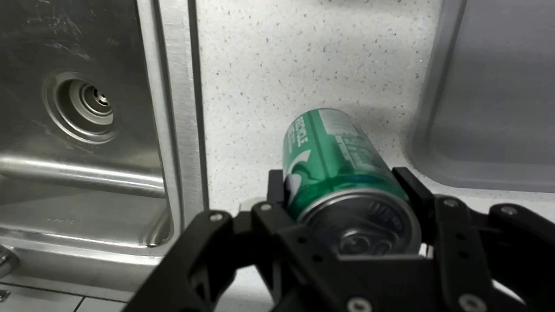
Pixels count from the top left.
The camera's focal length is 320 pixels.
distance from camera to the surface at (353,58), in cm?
The camera is 26.3 cm from the surface at (353,58).
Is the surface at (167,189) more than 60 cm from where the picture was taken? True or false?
False
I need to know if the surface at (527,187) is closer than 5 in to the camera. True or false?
False
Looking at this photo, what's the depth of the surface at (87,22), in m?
0.399 m or so.
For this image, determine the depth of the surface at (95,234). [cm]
Roughly 44.5 cm.
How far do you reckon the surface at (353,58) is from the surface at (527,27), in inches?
Somewhere around 5.0 in.
